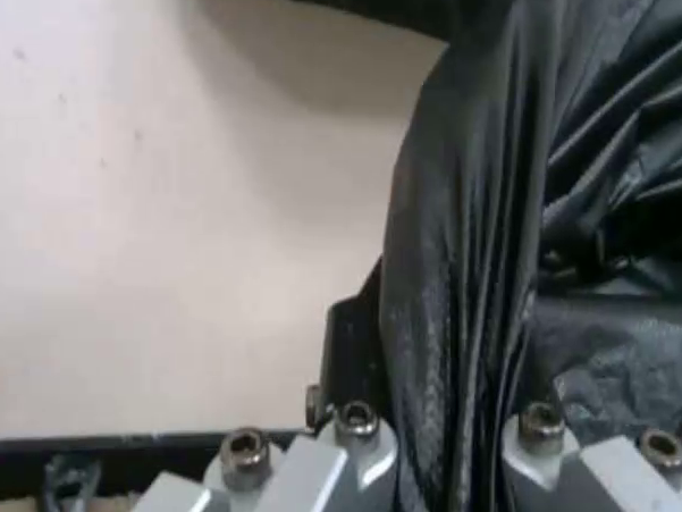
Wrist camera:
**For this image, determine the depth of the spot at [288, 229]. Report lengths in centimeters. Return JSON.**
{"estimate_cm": 49.0}

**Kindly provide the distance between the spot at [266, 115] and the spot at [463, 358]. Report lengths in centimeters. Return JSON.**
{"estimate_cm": 36.5}

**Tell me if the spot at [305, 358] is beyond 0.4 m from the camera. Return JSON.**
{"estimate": true}

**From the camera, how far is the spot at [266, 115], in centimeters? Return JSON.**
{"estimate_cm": 44.5}

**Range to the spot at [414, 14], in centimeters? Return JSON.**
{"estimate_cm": 38.1}

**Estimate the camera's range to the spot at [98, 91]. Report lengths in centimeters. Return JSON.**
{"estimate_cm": 42.8}

